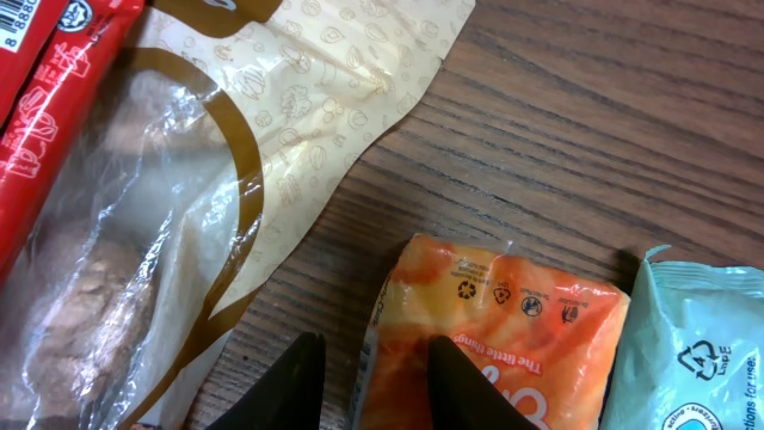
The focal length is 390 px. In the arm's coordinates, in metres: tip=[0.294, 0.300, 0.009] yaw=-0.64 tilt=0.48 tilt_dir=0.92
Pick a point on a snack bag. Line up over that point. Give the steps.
Snack bag: at (531, 320)
Going straight down, the gripper lands at: (377, 355)
Error right in the image ≈ 0.036 m
Error up in the image ≈ 0.010 m
Image right, in the arm's axes = (cos(yaw), sin(yaw)) = (cos(-0.64), sin(-0.64)) = (0.802, -0.597)
Image up, in the arm's axes = (-sin(yaw), cos(yaw)) = (0.597, 0.802)
Move = error right × image right + error up × image up = 0.036 × (0.802, -0.597) + 0.010 × (0.597, 0.802) = (0.035, -0.013) m
Goal = tip + move = (0.294, 0.300) + (0.035, -0.013) = (0.329, 0.287) m
Length of the move = √(0.035² + (-0.013)²) = 0.037 m
Lined up to begin with (within 0.02 m)? 0.037 ≥ 0.02, so no
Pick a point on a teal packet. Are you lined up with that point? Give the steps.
Teal packet: at (688, 358)
Going straight down, the gripper lands at: (377, 355)
Error right in the image ≈ 0.072 m
Error up in the image ≈ 0.002 m
Image right, in the arm's axes = (cos(yaw), sin(yaw)) = (cos(-0.64), sin(-0.64)) = (0.802, -0.597)
Image up, in the arm's axes = (-sin(yaw), cos(yaw)) = (0.597, 0.802)
Move = error right × image right + error up × image up = 0.072 × (0.802, -0.597) + 0.002 × (0.597, 0.802) = (0.059, -0.041) m
Goal = tip + move = (0.294, 0.300) + (0.059, -0.041) = (0.353, 0.259) m
Length of the move = √(0.059² + (-0.041)²) = 0.072 m
Lined up (within 0.02 m)? 0.072 ≥ 0.02, so no
